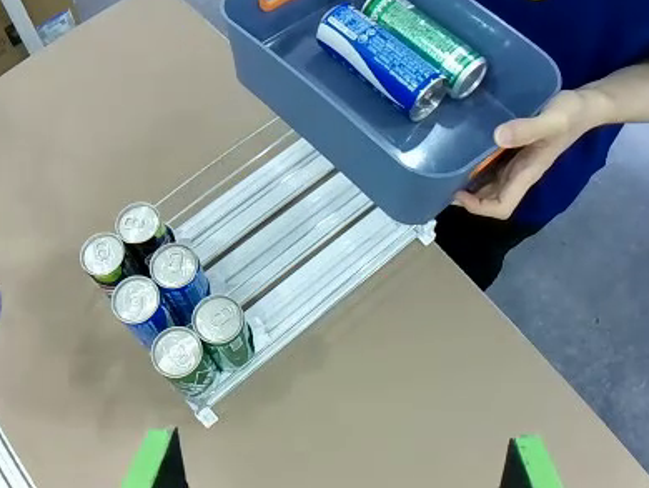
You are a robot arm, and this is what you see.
The estimated distance from the blue can located at (373,52) to the green can located at (222,327) is 12 in.
A grasp on the green can located at (222,327) requires a jaw opening of about 2 in.
In this image, the depth of the blue can located at (373,52) is roughly 21 in.
The green can located at (222,327) sits 23 in from the camera.
